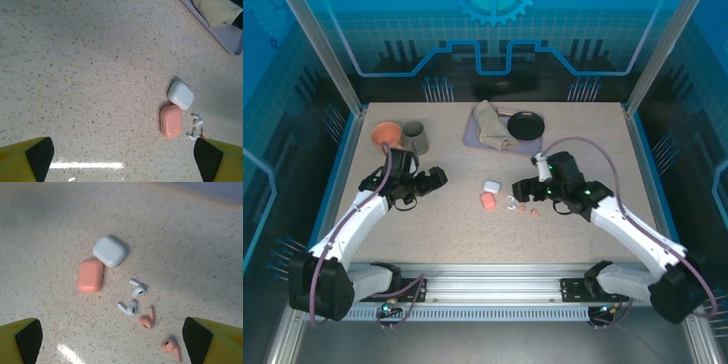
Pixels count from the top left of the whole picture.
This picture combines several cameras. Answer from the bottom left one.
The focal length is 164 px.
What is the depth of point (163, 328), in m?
0.237
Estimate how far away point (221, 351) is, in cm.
6.2
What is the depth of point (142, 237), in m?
0.292
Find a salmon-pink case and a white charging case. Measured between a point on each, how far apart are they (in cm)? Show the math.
Salmon-pink case: pixel (90, 275), depth ≈ 28.0 cm
White charging case: pixel (109, 251), depth ≈ 28.2 cm
Offset in the image plane ≈ 5.2 cm
Depth offset = 28.2 - 28.0 = 0.2 cm
Straight-line distance = sqrt(offset in the image plane^2 + depth offset^2) = sqrt(5.2^2 + 0.2^2) = 5.2 cm
